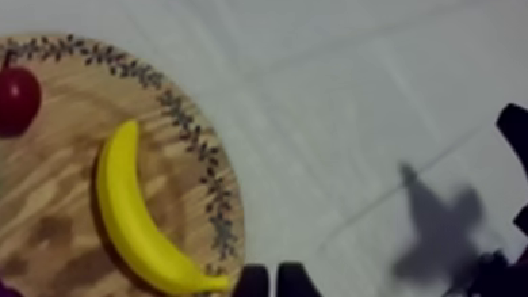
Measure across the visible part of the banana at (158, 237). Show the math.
Real size ≈ 13.5 cm
Edges: (103, 149), (192, 293)
Size in the image = √((192 − 103)² + (293 − 149)²) = 169 px
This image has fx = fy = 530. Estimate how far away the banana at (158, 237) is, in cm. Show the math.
Distance = focal length × real size ÷ size in the image = 530 × 13.5 ÷ 169 = 42.3 cm
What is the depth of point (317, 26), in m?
0.612
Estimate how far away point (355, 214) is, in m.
0.521
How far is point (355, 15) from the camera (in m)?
0.652
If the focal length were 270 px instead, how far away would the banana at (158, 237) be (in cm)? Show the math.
Distance = focal length × real size ÷ size in the image = 270 × 13.5 ÷ 169 = 21.6 cm
